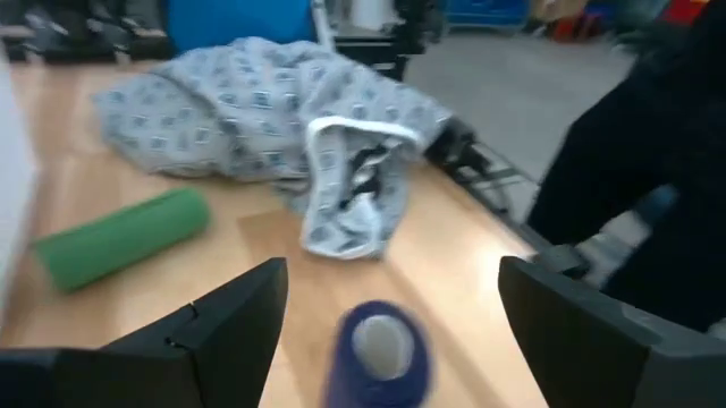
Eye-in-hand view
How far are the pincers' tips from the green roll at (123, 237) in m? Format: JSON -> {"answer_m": 0.223}
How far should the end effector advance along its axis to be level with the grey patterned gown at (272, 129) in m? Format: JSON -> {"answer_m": 0.222}
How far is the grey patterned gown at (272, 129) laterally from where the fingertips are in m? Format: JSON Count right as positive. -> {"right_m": -0.090}
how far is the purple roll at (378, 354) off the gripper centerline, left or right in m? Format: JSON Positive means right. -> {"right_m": -0.006}
